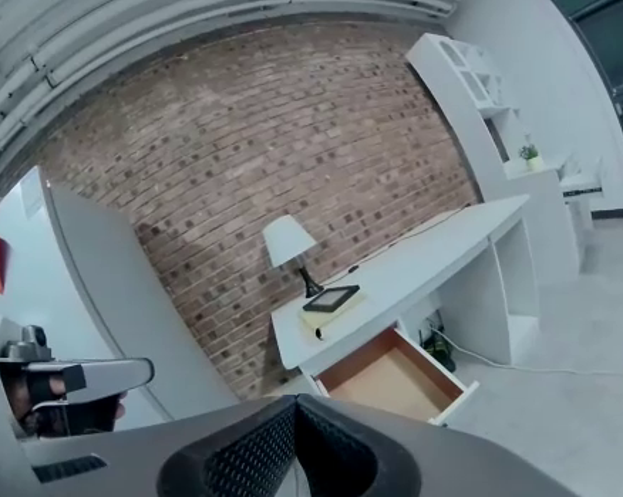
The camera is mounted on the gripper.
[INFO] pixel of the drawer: (x=391, y=375)
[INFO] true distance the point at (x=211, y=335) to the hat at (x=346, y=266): not in view
